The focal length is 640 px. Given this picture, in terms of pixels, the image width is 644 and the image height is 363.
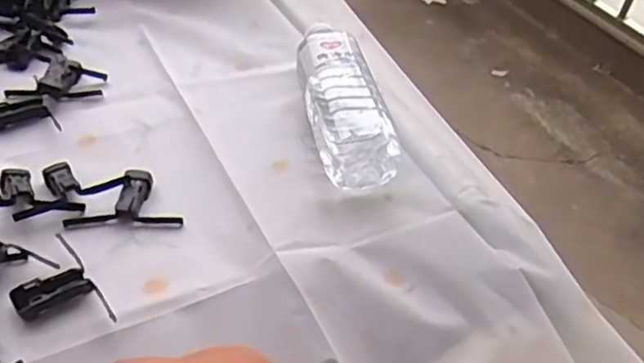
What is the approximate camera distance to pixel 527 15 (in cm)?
209.6

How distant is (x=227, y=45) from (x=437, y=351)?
0.395 meters

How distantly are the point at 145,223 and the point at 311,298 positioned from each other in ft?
0.479

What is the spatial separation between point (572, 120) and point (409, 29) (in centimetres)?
60.5

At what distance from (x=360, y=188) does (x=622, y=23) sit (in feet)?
5.434

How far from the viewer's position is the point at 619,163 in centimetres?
156.2

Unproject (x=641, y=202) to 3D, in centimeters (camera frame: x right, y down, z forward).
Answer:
(71.3, 4.6, 142.4)

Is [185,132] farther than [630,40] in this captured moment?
No

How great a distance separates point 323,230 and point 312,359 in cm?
11.6

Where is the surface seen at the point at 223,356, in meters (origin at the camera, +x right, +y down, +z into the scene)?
(-0.036, 0.064, 0.233)

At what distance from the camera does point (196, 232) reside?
47.1cm

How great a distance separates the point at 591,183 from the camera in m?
1.466

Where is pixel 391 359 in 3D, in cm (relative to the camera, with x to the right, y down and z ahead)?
(4.4, 11.3, 40.7)

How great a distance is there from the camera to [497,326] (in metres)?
0.427

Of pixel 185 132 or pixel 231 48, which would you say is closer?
pixel 185 132

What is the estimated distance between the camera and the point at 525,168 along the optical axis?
4.856 feet

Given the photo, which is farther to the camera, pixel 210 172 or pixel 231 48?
pixel 231 48

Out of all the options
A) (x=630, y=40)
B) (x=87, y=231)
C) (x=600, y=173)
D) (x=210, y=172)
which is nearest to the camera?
(x=87, y=231)

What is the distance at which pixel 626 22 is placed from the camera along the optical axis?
1.874m

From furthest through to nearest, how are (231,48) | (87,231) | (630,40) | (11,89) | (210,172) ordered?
(630,40) > (231,48) > (11,89) > (210,172) > (87,231)

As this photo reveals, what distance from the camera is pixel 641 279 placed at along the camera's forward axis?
125.3 cm

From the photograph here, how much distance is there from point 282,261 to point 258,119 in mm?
175

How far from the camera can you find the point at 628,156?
5.185 ft
